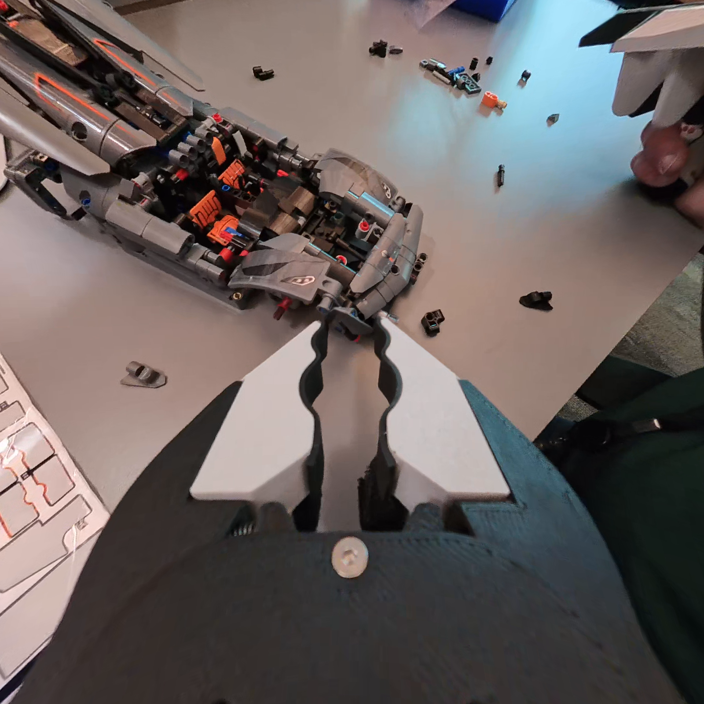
Q1. Depth to the spot at [149, 352], please.
A1. About 18.7 cm.

Q2. Determine the distance from the spot at [598, 499] to the spot at [149, 352].
A2. About 32.7 cm.

Q3. Next: the spot at [583, 173] or the spot at [410, 282], which is closer to the camera?
A3. The spot at [410, 282].

Q4. Now determine: the spot at [598, 499] or the spot at [160, 486], which is farther from the camera?
A4. The spot at [598, 499].

Q5. How far from the camera would you say the spot at [606, 430] is?
A5. About 23.6 cm.

Q6. How far off is the spot at [586, 184] from whoever took this picture?
A6. About 28.1 cm.

Q7. Tell me the distance between the spot at [583, 173] and the spot at [606, 430].
A7. About 24.3 cm.

